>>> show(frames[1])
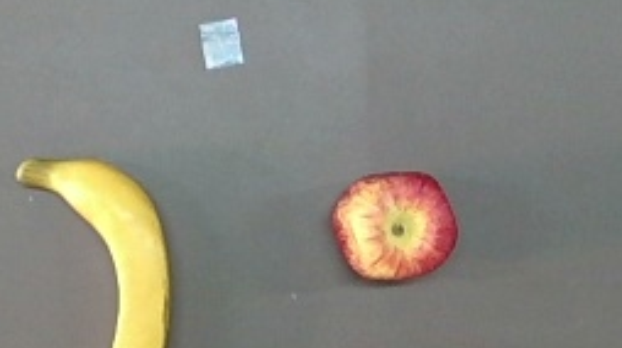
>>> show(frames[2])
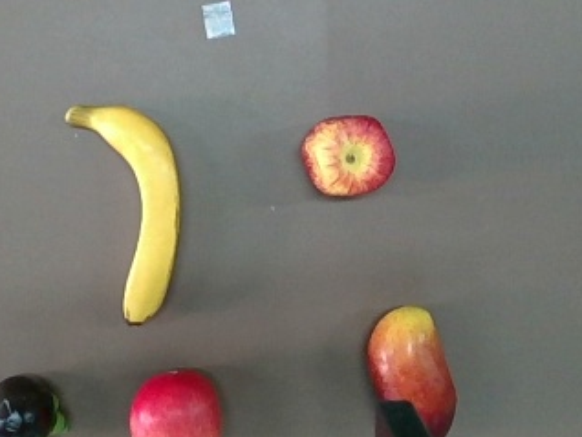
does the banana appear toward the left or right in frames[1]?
left
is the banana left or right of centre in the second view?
left
